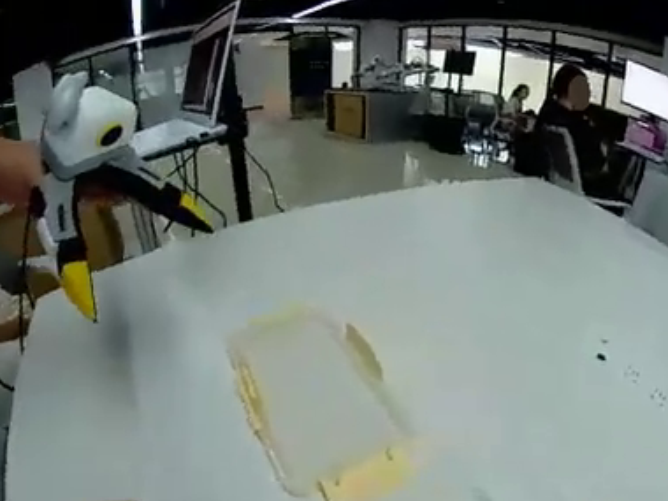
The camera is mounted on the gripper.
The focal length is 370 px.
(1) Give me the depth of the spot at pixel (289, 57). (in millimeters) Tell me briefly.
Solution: From where the picture was taken, the spot at pixel (289, 57) is about 5274 millimeters away.
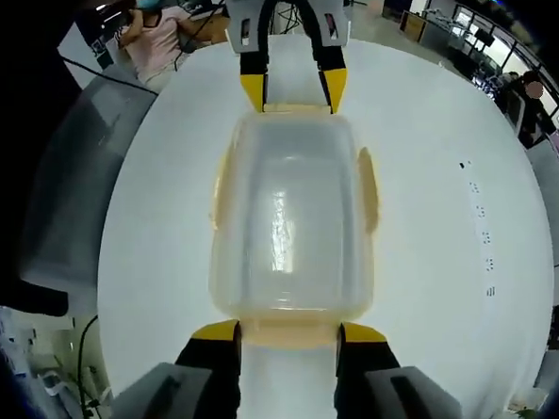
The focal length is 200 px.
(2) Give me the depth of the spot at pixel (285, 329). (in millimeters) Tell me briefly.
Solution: From where the picture was taken, the spot at pixel (285, 329) is about 99 millimeters away.
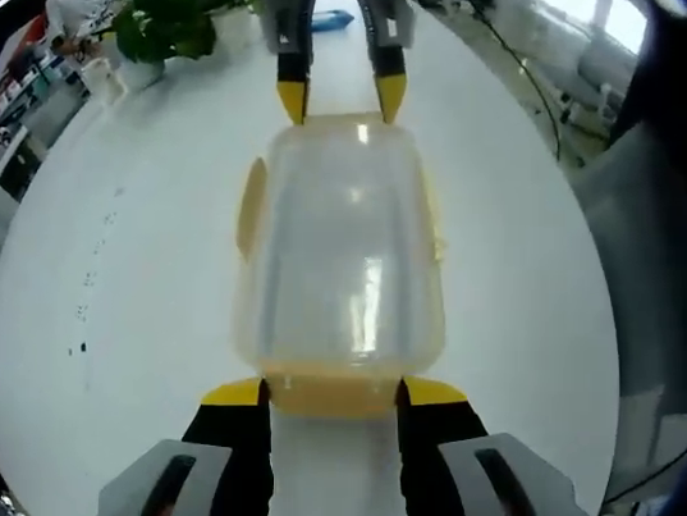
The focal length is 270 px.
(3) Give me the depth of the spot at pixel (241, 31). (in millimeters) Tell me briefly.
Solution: From where the picture was taken, the spot at pixel (241, 31) is about 348 millimeters away.
